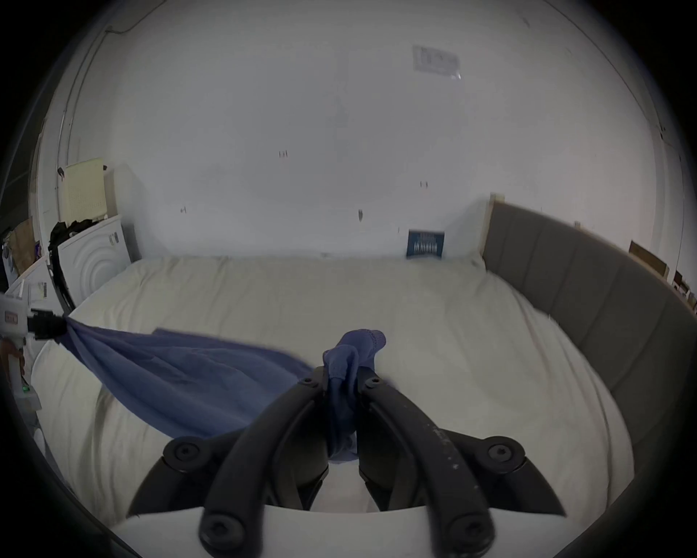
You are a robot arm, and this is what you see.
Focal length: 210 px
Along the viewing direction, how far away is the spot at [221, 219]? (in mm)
892 mm.
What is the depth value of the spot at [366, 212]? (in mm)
858 mm.
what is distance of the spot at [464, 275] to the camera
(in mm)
696 mm.
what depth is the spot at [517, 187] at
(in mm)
728 mm.
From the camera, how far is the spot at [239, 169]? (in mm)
782 mm.
